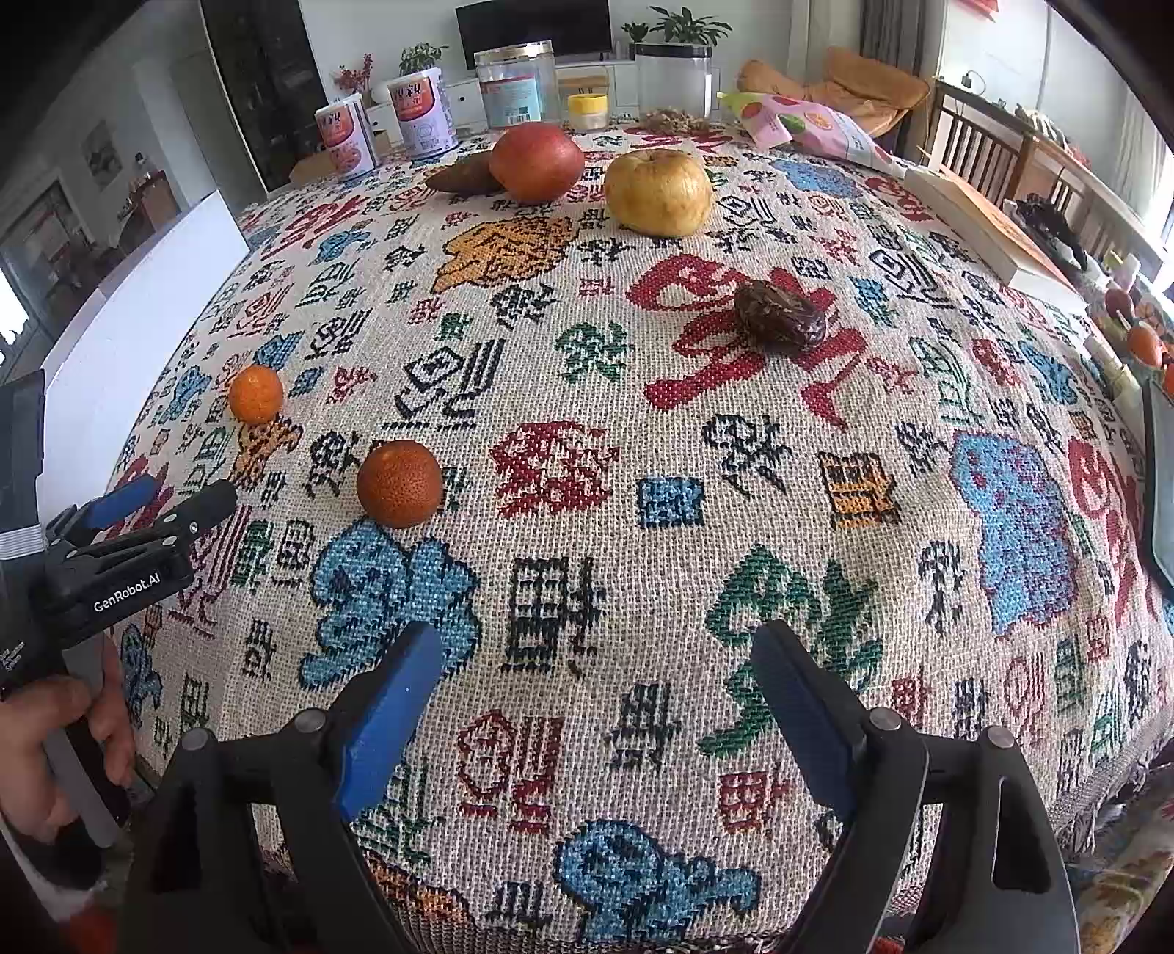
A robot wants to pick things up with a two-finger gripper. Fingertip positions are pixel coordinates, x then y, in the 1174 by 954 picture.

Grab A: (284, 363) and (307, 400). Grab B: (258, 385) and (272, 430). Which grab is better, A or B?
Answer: B

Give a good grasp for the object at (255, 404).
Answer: [[230, 439], [299, 373]]

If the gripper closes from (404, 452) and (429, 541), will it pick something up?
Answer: Yes

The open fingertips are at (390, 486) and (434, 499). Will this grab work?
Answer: No

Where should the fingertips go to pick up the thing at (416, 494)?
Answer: [[418, 578], [419, 425]]

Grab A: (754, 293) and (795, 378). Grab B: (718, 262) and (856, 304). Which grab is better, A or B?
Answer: A

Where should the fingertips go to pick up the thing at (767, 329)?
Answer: [[697, 305], [855, 352]]

